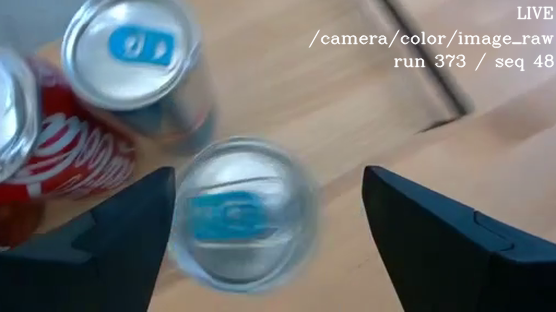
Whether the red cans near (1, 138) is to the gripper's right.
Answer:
No.
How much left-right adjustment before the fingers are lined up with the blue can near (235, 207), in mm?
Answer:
Left by 9 mm.
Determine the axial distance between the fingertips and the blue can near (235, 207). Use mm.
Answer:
8 mm.
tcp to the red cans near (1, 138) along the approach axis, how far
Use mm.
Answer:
25 mm.
